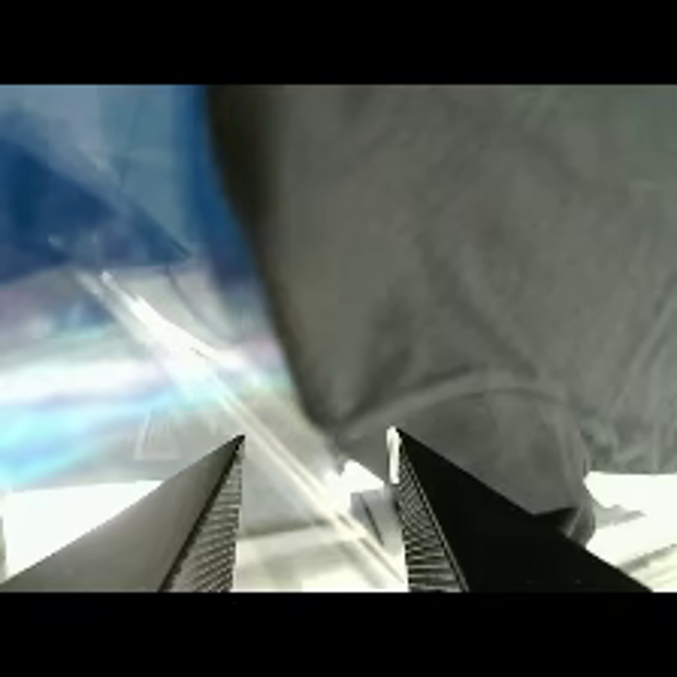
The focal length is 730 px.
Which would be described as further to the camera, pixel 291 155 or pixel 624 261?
pixel 624 261

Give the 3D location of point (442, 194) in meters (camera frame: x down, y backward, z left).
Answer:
(-0.057, -0.267, -0.047)

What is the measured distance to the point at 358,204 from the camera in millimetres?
247

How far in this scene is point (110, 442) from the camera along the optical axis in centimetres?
23.6

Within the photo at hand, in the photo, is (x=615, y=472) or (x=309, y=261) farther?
(x=615, y=472)

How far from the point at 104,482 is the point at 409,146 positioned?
6.02 inches

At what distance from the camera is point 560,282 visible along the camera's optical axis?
1.102ft

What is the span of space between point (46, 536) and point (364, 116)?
0.562 feet

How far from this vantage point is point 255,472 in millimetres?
283

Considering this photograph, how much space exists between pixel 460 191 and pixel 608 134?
0.273 ft

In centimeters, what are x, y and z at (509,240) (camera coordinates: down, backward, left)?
(-4.5, -30.0, -8.0)

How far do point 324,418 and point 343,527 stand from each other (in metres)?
0.071

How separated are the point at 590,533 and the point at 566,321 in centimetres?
18.5

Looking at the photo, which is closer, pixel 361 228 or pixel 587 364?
pixel 361 228

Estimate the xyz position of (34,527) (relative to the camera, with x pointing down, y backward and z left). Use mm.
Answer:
(58, -235, 91)

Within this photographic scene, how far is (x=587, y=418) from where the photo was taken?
417 mm

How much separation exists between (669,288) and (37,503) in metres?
0.340

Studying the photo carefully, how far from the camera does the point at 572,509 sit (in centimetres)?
45.4

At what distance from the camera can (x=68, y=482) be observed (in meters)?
0.234

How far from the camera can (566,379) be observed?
0.382 metres

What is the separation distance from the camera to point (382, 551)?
364 millimetres
